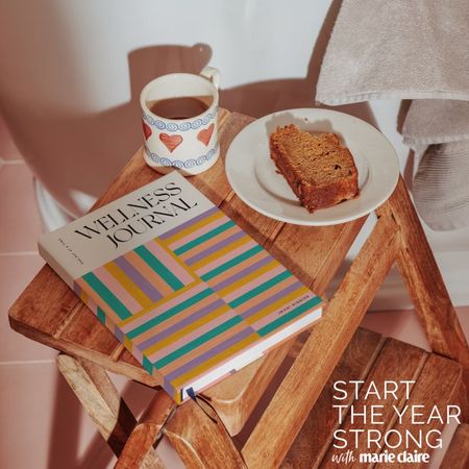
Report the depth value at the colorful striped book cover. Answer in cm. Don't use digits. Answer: One hundred one centimetres
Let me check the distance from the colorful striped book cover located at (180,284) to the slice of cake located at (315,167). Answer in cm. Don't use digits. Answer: Nineteen centimetres
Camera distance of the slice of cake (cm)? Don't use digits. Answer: One hundred nine centimetres
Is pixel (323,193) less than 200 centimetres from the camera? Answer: Yes
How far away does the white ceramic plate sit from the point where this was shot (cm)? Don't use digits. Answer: One hundred nine centimetres
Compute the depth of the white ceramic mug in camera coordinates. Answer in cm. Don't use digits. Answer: One hundred eight centimetres
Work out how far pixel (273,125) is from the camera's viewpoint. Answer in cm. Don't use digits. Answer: One hundred fifteen centimetres
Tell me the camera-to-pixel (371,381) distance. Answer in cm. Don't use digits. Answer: One hundred twenty-seven centimetres
